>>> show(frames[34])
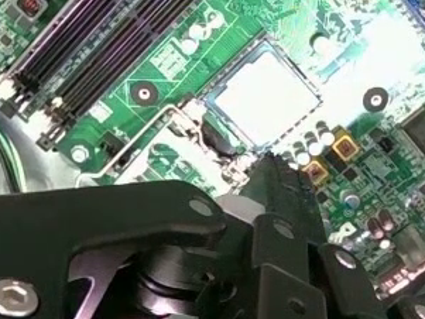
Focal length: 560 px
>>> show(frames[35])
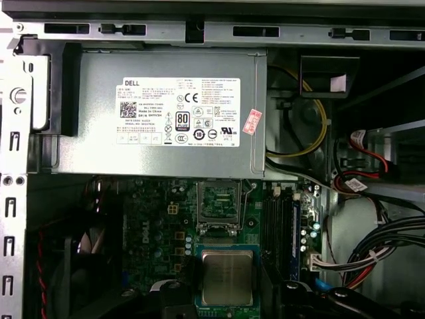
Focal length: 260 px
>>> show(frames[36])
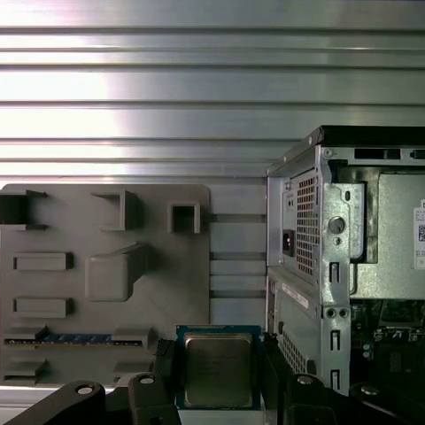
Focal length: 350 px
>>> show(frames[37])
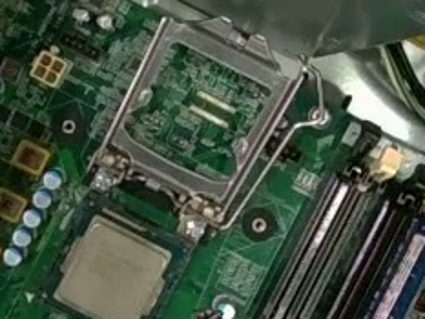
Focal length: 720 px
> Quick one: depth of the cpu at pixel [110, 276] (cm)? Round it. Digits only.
25
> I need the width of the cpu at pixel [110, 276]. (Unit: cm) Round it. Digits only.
3
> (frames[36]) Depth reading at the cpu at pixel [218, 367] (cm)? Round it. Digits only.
15
